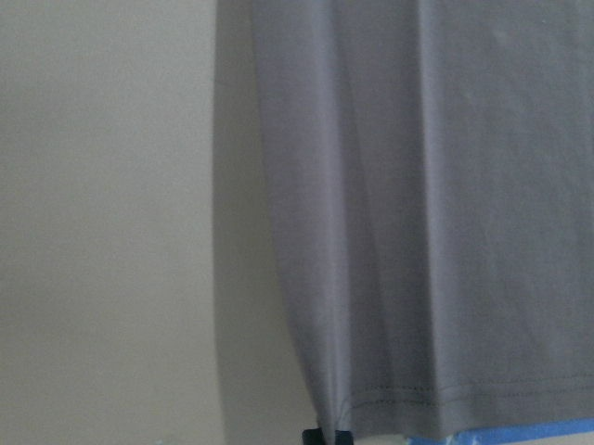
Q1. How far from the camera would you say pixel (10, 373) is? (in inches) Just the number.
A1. 6.8

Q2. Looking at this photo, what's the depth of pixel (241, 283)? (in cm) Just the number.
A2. 19.4

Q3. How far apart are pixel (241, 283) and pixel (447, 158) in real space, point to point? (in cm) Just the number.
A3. 12.1

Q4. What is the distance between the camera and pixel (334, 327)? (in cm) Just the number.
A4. 18.9

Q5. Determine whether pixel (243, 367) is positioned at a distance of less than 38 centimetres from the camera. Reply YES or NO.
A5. YES

